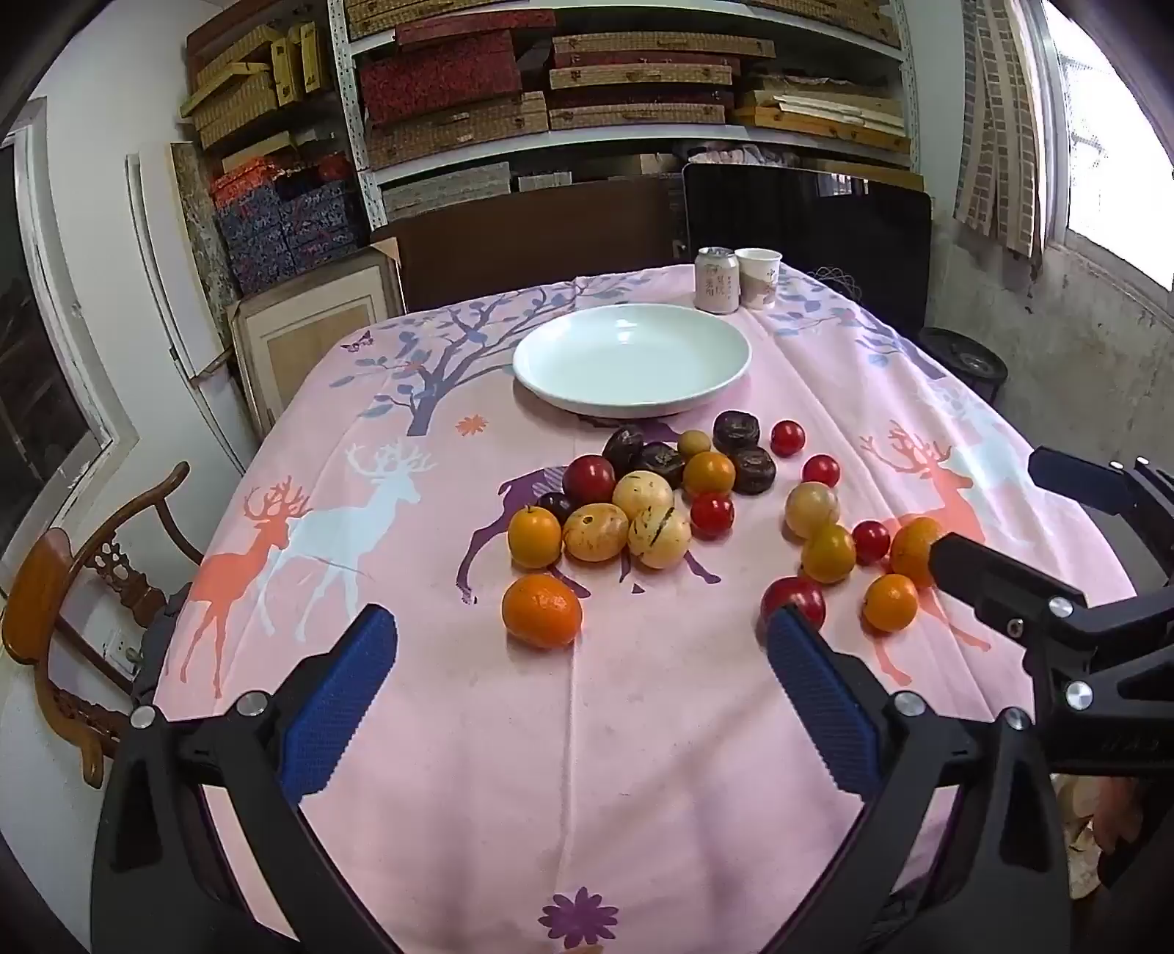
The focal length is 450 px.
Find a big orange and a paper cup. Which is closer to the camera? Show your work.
Big orange: pixel (540, 607), depth ≈ 23.7 cm
Paper cup: pixel (756, 263), depth ≈ 55.2 cm
Depths: 23.7 < 55.2
Answer: big orange
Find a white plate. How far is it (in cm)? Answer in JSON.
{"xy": [613, 359], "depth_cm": 50.8}
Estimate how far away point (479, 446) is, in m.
0.417
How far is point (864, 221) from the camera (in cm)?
107.3
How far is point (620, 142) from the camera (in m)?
1.110
